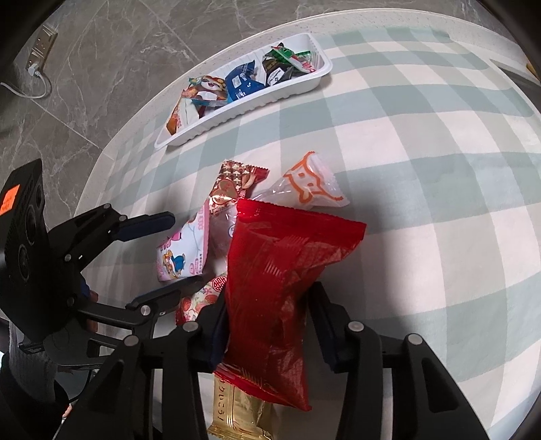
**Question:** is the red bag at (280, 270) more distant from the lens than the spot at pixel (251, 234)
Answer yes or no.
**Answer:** no

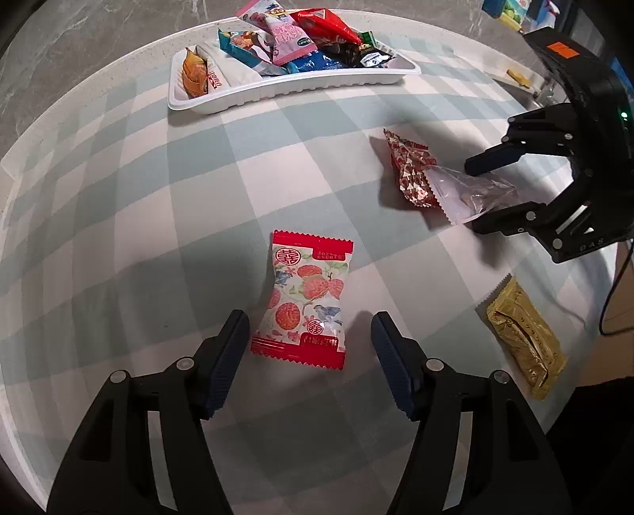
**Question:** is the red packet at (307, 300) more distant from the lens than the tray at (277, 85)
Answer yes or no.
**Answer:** no

